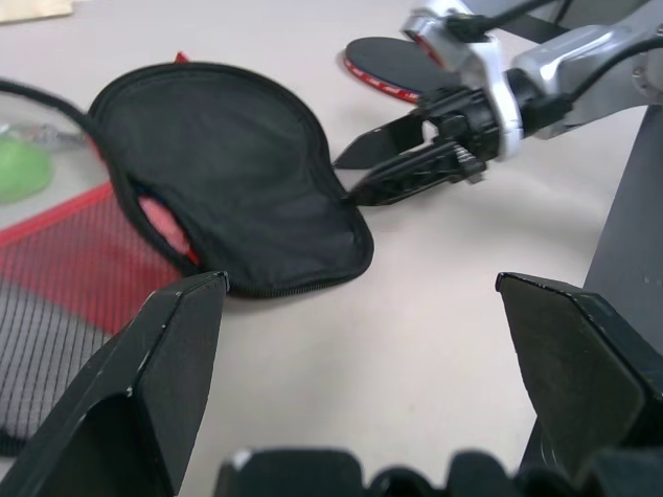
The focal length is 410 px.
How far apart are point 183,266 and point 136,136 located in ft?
0.434

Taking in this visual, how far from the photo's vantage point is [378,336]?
9.16 inches

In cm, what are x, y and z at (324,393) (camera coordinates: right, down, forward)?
(-0.3, 7.3, 20.5)

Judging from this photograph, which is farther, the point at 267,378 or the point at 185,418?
the point at 267,378

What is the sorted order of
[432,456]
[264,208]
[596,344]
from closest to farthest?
[596,344] → [432,456] → [264,208]

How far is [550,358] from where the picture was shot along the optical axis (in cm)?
8.1

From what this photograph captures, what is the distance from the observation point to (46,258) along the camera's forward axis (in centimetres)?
21.5

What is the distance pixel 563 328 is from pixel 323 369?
0.152m

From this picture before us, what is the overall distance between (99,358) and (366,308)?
7.48 inches

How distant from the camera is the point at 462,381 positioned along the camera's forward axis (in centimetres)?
22.4

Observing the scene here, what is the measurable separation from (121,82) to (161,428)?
344mm

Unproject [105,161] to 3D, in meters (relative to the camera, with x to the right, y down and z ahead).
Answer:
(-0.143, -0.055, 0.257)

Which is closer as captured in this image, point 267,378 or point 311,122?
point 267,378

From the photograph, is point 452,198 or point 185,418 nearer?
point 185,418

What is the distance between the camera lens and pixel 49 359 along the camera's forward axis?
0.180m

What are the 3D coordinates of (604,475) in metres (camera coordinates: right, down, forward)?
(0.033, 0.027, 0.048)

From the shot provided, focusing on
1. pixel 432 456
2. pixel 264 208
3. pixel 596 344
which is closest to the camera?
pixel 596 344

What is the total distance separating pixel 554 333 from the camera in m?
0.079

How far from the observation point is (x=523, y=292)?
0.094 m

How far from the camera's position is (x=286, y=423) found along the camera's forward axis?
19.1cm

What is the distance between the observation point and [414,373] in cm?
22.2

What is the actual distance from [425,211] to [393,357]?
130 millimetres

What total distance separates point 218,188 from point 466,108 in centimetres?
16.7
